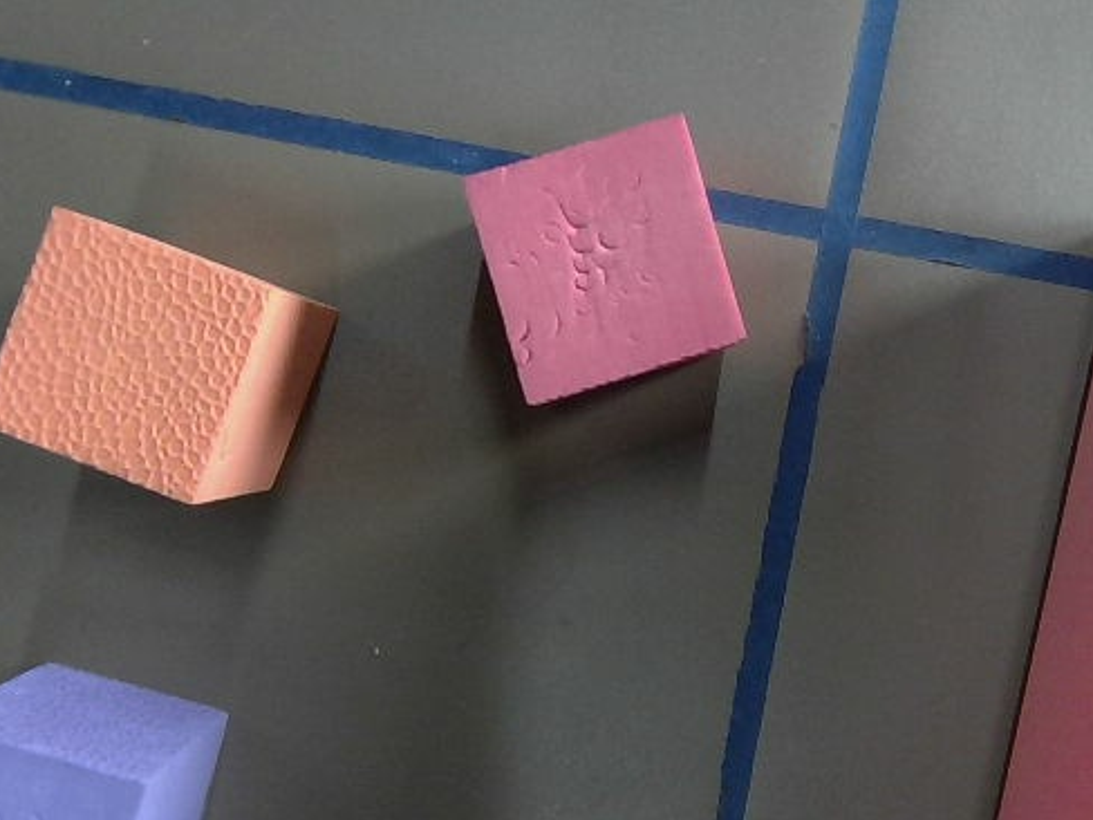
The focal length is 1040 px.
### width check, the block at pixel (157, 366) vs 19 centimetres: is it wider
No

